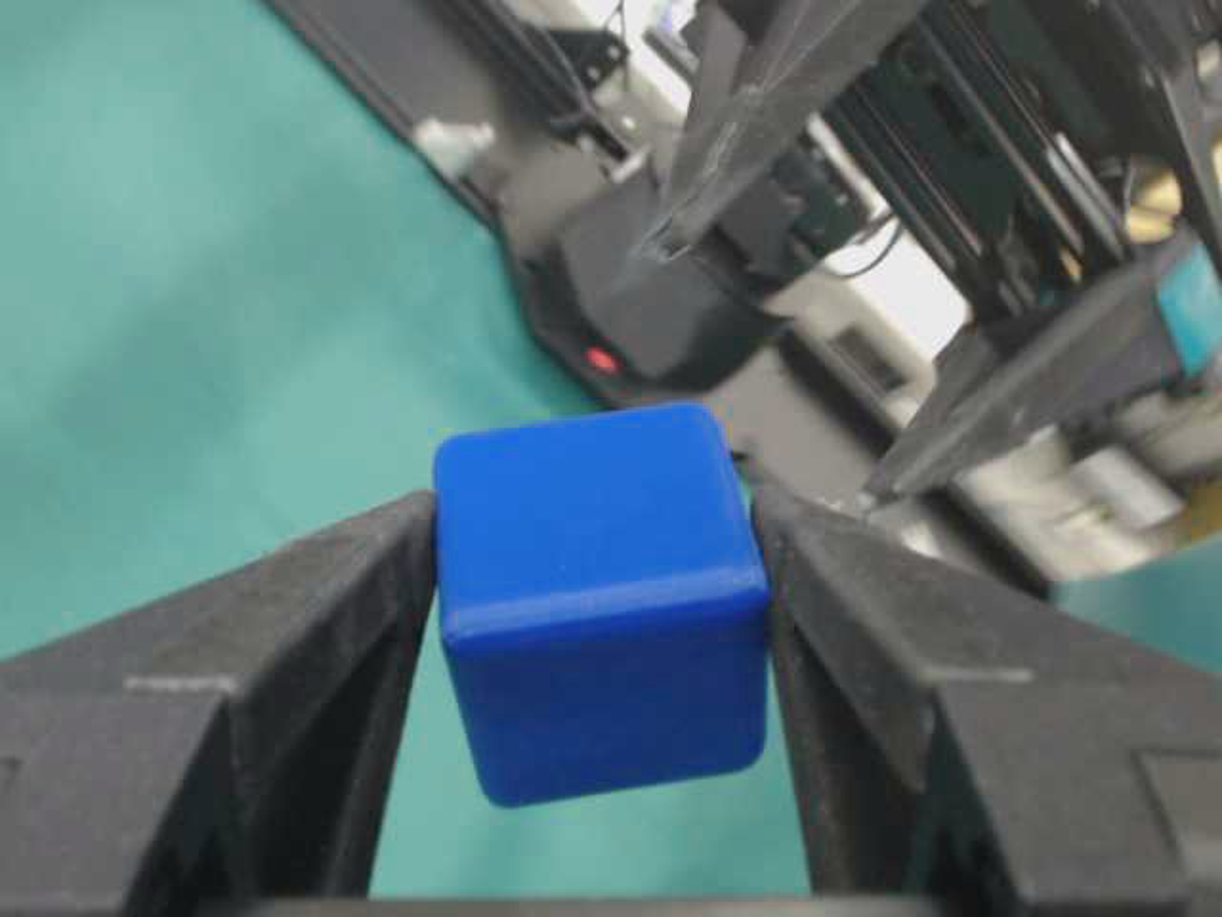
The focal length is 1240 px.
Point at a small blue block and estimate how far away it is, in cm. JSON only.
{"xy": [604, 583], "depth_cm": 14.2}
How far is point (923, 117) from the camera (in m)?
0.301
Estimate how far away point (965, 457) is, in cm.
26.3
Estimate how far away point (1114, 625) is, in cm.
79.2
